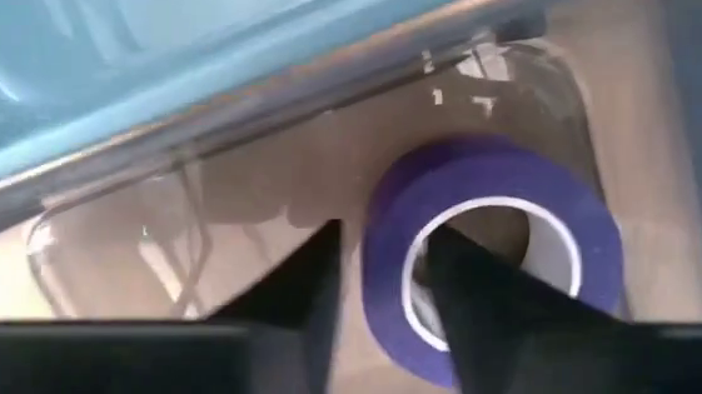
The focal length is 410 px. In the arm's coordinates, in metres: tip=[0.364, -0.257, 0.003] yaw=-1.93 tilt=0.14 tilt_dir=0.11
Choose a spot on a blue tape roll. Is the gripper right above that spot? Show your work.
Blue tape roll: pixel (467, 174)
Where the gripper would land: (390, 237)
Error right in the image ≈ 0.017 m
Error up in the image ≈ 0.020 m
Image right, in the arm's axes = (cos(yaw), sin(yaw)) = (cos(-1.93), sin(-1.93)) = (-0.352, -0.936)
Image up, in the arm's axes = (-sin(yaw), cos(yaw)) = (0.936, -0.352)
Move = error right × image right + error up × image up = 0.017 × (-0.352, -0.936) + 0.020 × (0.936, -0.352) = (0.013, -0.023) m
Target = tip + move = (0.364, -0.257) + (0.013, -0.023) = (0.377, -0.280) m
Length of the move = √(0.013² + (-0.023)²) = 0.026 m
Lined up (within 0.02 m)? 0.026 ≥ 0.02, so no
